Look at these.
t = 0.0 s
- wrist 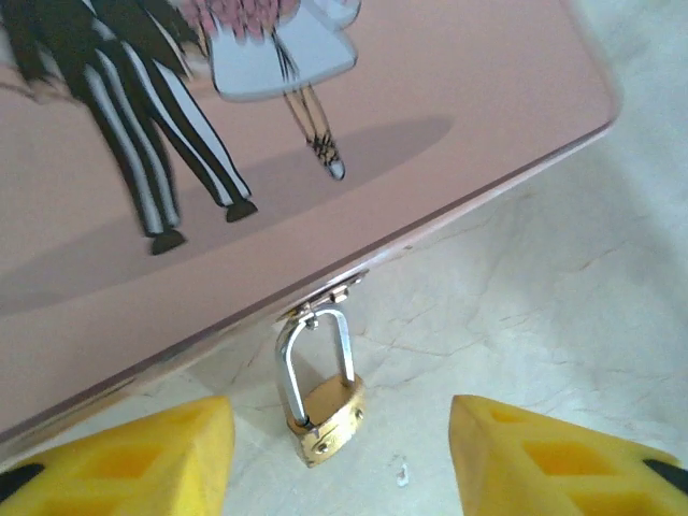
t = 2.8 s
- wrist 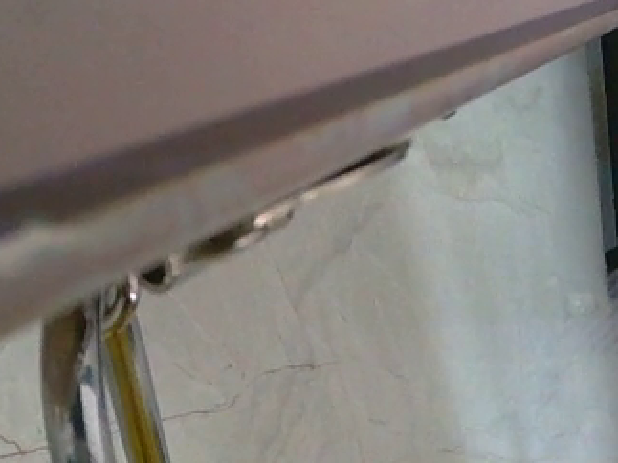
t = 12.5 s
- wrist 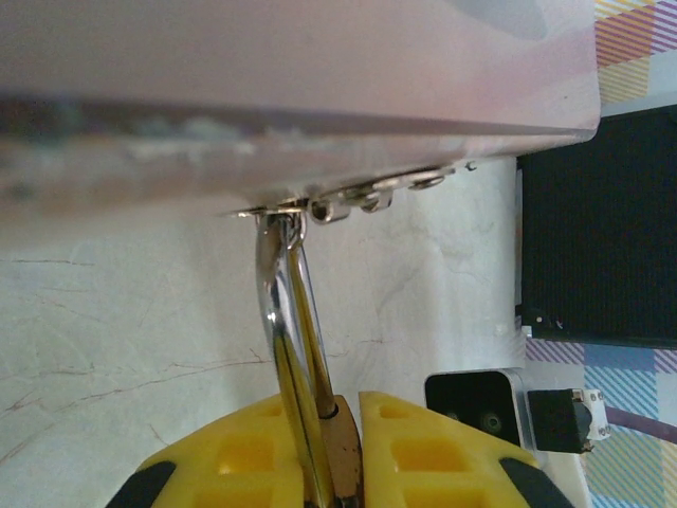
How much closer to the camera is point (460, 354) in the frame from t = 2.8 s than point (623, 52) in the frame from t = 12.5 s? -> 26.5 centimetres
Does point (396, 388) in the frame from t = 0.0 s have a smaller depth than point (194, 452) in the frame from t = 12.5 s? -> no
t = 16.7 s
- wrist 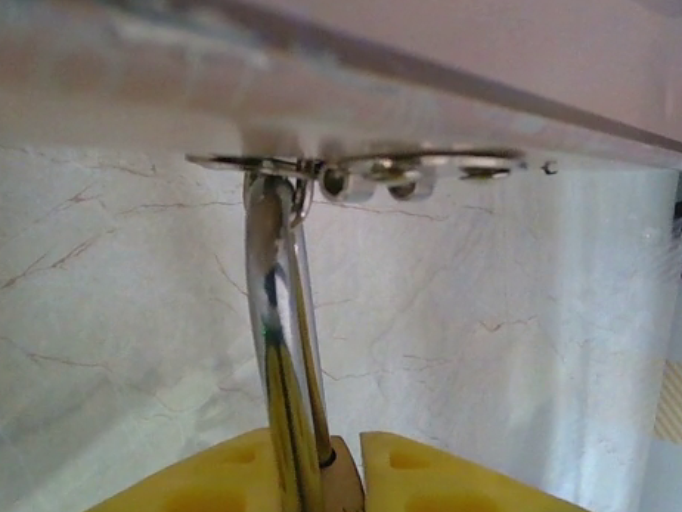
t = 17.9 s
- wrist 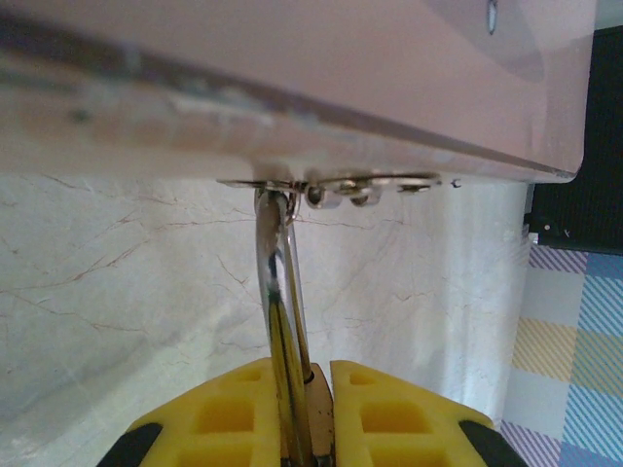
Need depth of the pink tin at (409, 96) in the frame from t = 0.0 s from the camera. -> 10.4 centimetres
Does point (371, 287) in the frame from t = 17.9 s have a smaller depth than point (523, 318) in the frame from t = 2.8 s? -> yes
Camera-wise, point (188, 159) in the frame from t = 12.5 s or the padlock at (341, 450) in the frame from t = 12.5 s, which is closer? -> point (188, 159) in the frame from t = 12.5 s
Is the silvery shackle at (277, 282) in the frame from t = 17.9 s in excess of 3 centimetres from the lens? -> yes
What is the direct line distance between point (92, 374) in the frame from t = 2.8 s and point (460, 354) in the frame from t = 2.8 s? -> 24.6 centimetres
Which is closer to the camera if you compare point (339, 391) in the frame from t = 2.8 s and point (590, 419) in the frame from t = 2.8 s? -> point (339, 391) in the frame from t = 2.8 s
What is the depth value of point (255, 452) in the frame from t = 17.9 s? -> 5.5 centimetres
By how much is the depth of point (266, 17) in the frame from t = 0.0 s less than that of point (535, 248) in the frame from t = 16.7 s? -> 19.0 centimetres
